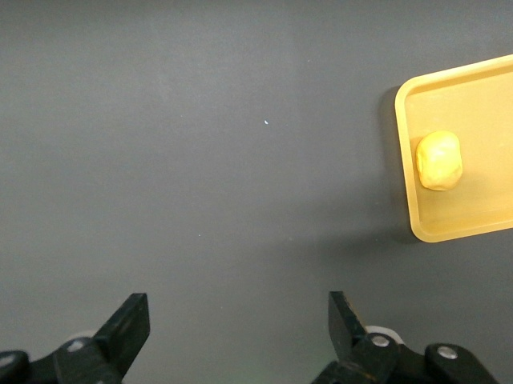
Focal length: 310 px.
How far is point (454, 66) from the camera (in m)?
0.476
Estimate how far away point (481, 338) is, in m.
0.566
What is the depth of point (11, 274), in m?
0.580
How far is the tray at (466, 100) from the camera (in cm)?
49.9
